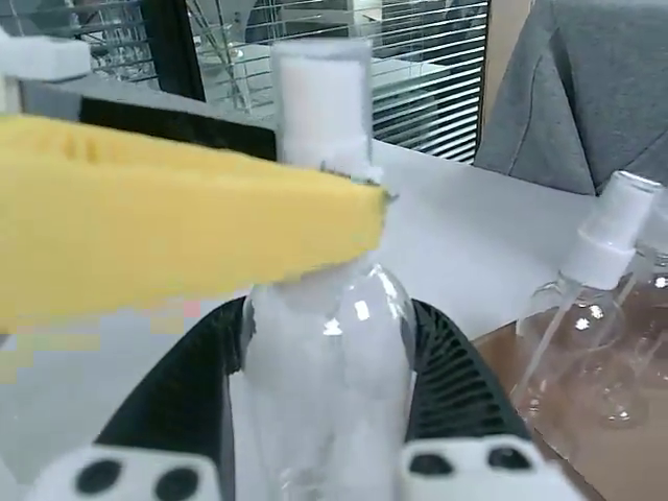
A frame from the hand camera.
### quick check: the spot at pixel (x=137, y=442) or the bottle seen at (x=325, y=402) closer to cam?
The spot at pixel (x=137, y=442) is closest.

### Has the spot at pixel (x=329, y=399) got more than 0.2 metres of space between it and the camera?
no

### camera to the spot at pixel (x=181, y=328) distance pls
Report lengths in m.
Roughly 0.402 metres.

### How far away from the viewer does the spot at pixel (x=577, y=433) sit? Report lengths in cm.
Around 27.0 centimetres.

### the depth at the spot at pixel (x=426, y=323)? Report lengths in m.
Its depth is about 0.123 metres.

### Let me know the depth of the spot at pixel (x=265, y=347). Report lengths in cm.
That's 11.7 centimetres.

